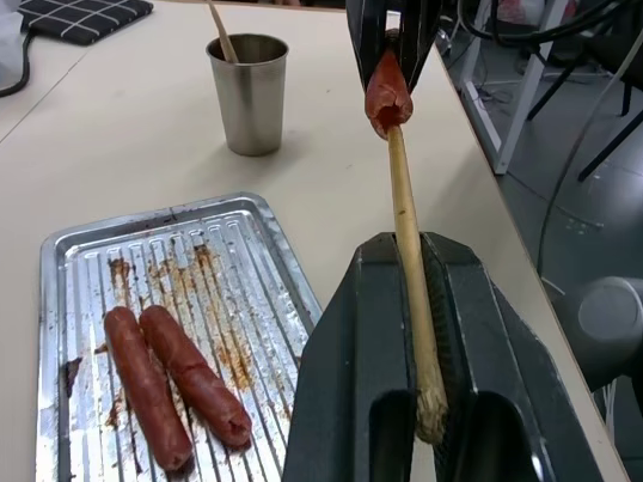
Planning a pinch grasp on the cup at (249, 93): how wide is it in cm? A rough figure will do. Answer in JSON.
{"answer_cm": 5}
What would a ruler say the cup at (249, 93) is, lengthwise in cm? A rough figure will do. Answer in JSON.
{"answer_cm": 10}
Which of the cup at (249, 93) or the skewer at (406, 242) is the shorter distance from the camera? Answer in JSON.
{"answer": "skewer"}
